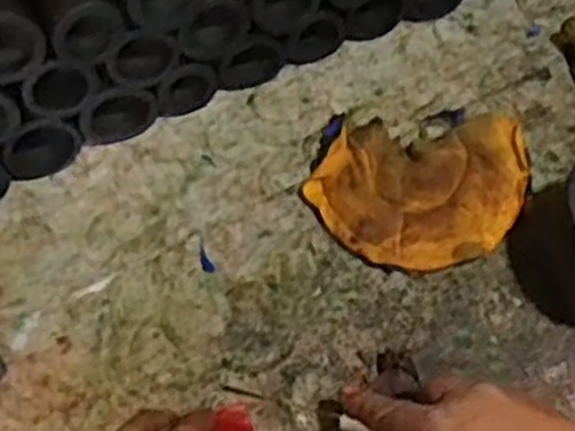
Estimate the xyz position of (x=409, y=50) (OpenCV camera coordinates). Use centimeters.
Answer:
(9.8, -13.3, 69.6)

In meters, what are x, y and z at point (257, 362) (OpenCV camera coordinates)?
(-0.018, 0.092, 0.552)

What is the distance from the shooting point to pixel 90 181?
65.3 centimetres

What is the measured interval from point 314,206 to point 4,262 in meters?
0.216

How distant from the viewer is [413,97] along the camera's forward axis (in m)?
0.667

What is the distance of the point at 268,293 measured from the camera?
0.582 metres

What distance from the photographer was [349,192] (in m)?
0.595

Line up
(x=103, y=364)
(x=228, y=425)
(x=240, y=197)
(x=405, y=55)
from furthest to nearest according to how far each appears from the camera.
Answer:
1. (x=405, y=55)
2. (x=240, y=197)
3. (x=103, y=364)
4. (x=228, y=425)

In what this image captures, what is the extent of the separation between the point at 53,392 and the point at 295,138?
244mm

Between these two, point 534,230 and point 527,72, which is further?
point 527,72

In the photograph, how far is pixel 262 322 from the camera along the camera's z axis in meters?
0.569

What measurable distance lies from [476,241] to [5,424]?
31.6 centimetres

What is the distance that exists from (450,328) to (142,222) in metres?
0.230

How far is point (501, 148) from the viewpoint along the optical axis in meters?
0.601

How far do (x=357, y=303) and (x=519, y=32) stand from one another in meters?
0.281

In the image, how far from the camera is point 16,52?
56.9 centimetres

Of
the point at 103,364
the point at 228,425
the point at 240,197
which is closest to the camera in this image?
the point at 228,425

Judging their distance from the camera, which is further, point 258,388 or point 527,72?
point 527,72

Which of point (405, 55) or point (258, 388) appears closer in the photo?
point (258, 388)

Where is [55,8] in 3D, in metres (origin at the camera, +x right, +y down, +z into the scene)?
(-0.144, -0.130, 0.564)

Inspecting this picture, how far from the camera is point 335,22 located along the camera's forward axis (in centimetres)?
67.2

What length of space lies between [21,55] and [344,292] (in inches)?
10.03

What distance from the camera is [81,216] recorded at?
63.4 cm
